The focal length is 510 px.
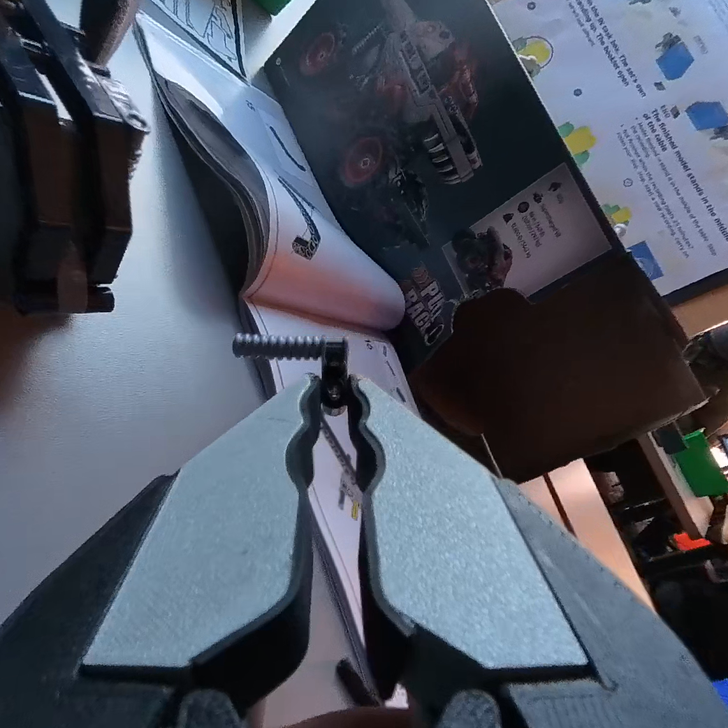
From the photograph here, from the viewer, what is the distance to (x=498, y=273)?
31.1cm

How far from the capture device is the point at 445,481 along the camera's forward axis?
0.307 ft

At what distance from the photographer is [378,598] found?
69 mm

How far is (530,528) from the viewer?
84 millimetres

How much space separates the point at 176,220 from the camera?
237mm

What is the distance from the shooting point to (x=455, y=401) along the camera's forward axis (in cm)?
35.7

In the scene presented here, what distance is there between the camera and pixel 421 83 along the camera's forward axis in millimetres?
341

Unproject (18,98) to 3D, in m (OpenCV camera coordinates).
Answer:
(-0.075, -0.056, 0.115)

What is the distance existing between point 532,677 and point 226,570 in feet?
0.144

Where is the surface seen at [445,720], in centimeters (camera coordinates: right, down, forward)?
(0.9, 4.1, 5.4)

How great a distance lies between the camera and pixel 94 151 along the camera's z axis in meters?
0.129

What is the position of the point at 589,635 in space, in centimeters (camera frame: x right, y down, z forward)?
(3.0, 3.6, 6.5)

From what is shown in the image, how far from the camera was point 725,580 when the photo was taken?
1.703 meters
